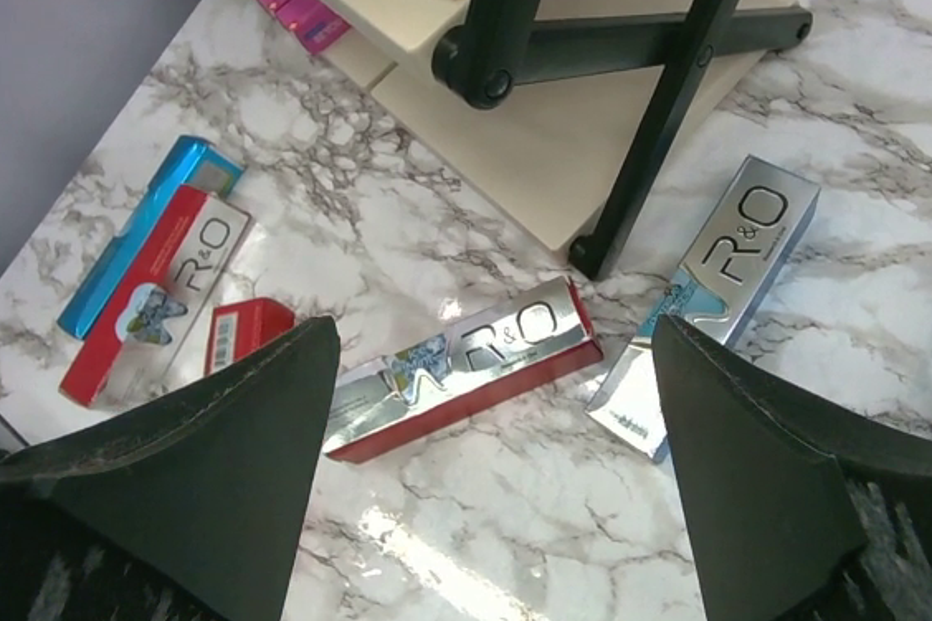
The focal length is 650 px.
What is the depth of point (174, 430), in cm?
8.3
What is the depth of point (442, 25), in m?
0.250
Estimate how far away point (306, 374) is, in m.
0.126
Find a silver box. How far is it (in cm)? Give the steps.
Location: (762, 217)
Edge pixels: (671, 281), (742, 327)
Size in the image = sqrt((742 - 671)**2 + (327 - 281)**2) = 85 px
True size ~ 4.7 cm
Distance from the camera = focal length * true size / size in the image = 650 * 4.7 / 85 = 35.9 cm
